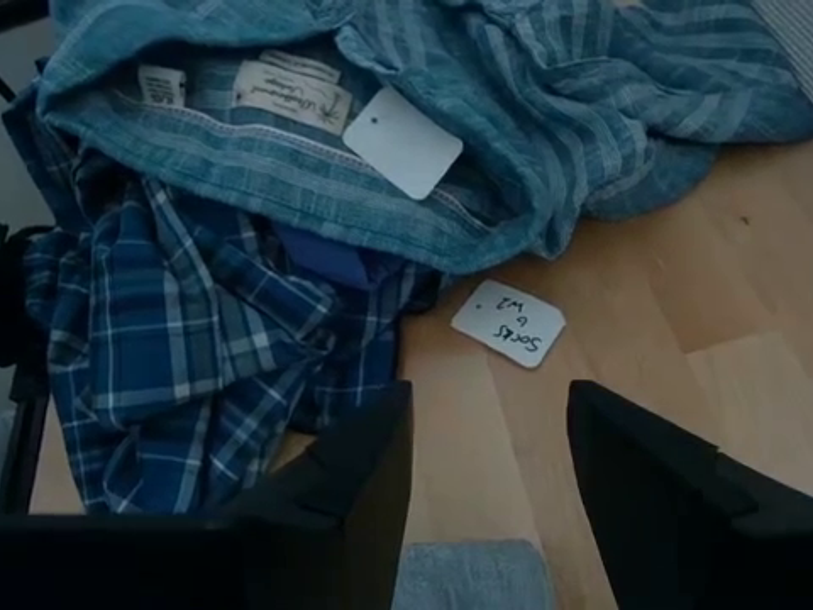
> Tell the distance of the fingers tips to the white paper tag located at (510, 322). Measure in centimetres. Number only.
22.5
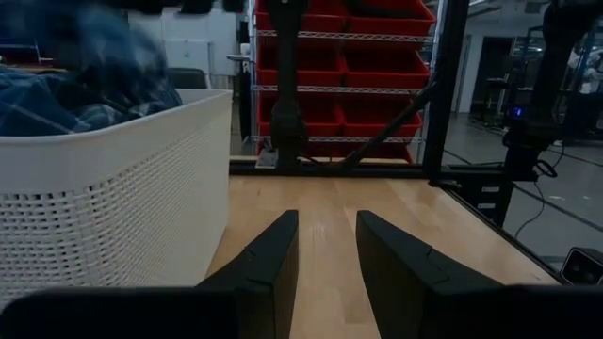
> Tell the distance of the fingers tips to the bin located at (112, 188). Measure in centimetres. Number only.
11.5
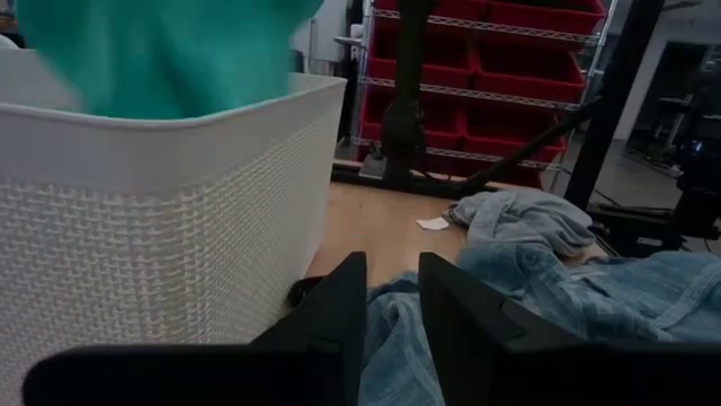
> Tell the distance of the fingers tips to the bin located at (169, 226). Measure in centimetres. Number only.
7.7
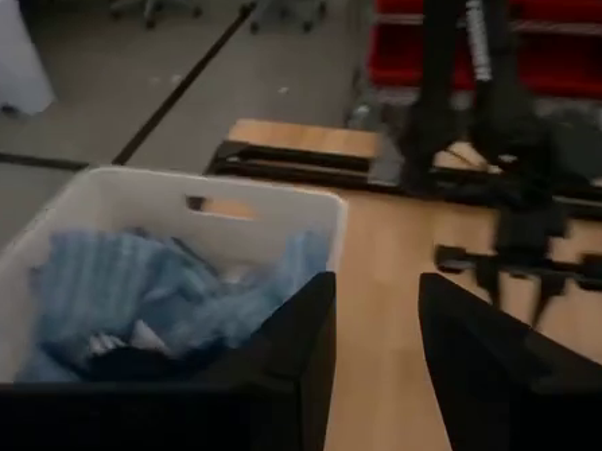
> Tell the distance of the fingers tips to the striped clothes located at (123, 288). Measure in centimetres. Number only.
35.9
